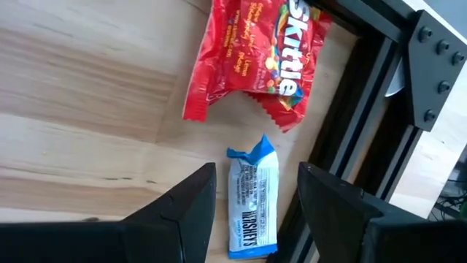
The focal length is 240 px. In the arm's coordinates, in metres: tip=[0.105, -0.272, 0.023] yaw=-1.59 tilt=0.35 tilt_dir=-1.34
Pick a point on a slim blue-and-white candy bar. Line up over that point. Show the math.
Slim blue-and-white candy bar: at (251, 201)
Going straight down, the gripper lands at: (245, 157)
Offset right in the picture ≈ 0.004 m
Offset up in the picture ≈ -0.028 m
Picture right, in the arm's axes = (cos(yaw), sin(yaw)) = (cos(-1.59), sin(-1.59)) = (-0.019, -1.000)
Picture up, in the arm's axes = (-sin(yaw), cos(yaw)) = (1.000, -0.019)
Move = offset right × picture right + offset up × picture up = 0.004 × (-0.019, -1.000) + (-0.028) × (1.000, -0.019) = (-0.028, -0.003) m
Goal = tip + move = (0.105, -0.272) + (-0.028, -0.003) = (0.077, -0.275) m
Length of the move = √((-0.028)² + (-0.003)²) = 0.028 m
Lined up already (within 0.02 m)? 0.028 ≥ 0.02, so no
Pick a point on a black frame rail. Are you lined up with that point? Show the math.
Black frame rail: at (350, 109)
Going straight down, the gripper lands at: (245, 157)
Offset right in the picture ≈ 0.070 m
Offset up in the picture ≈ 0.020 m
Picture right, in the arm's axes = (cos(yaw), sin(yaw)) = (cos(-1.59), sin(-1.59)) = (-0.019, -1.000)
Picture up, in the arm's axes = (-sin(yaw), cos(yaw)) = (1.000, -0.019)
Move = offset right × picture right + offset up × picture up = 0.070 × (-0.019, -1.000) + 0.020 × (1.000, -0.019) = (0.019, -0.070) m
Goal = tip + move = (0.105, -0.272) + (0.019, -0.070) = (0.124, -0.342) m
Length of the move = √(0.019² + (-0.070)²) = 0.073 m
Lined up (within 0.02 m)? 0.073 ≥ 0.02, so no
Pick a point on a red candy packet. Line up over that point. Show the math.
Red candy packet: at (255, 54)
Going straight down, the gripper lands at: (245, 157)
Offset right in the picture ≈ 0.003 m
Offset up in the picture ≈ 0.052 m
Picture right, in the arm's axes = (cos(yaw), sin(yaw)) = (cos(-1.59), sin(-1.59)) = (-0.019, -1.000)
Picture up, in the arm's axes = (-sin(yaw), cos(yaw)) = (1.000, -0.019)
Move = offset right × picture right + offset up × picture up = 0.003 × (-0.019, -1.000) + 0.052 × (1.000, -0.019) = (0.052, -0.004) m
Goal = tip + move = (0.105, -0.272) + (0.052, -0.004) = (0.157, -0.276) m
Length of the move = √(0.052² + (-0.004)²) = 0.052 m
Lined up already (within 0.02 m)? 0.052 ≥ 0.02, so no
